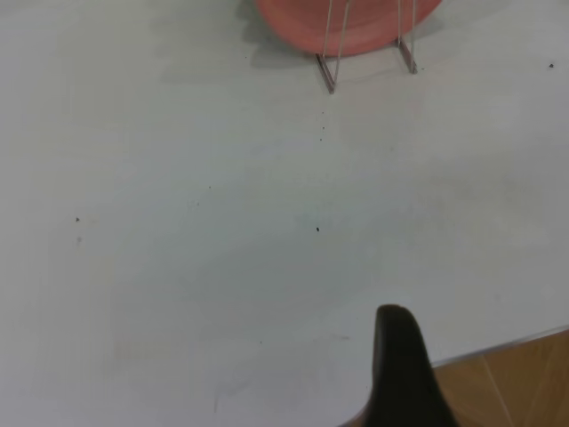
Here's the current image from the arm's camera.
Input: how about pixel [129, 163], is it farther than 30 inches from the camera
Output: no
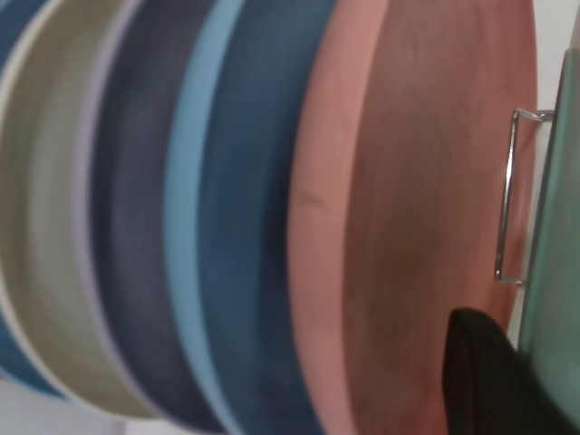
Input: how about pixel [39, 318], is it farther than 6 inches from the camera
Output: yes
